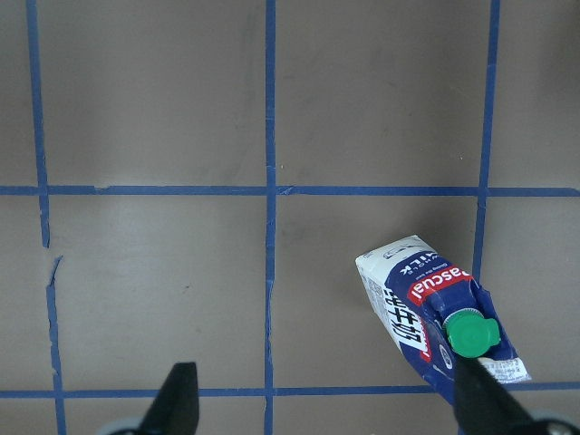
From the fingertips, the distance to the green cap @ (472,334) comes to 7 inches.
